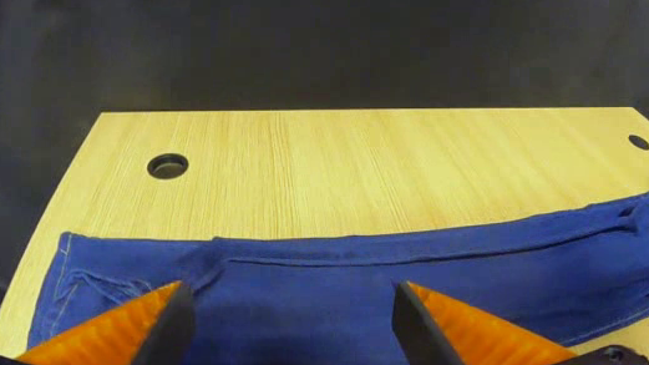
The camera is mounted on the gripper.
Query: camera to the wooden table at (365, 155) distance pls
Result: approximately 22.8 in
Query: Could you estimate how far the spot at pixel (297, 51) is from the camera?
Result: approximately 21.6 in
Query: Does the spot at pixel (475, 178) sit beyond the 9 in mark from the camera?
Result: yes
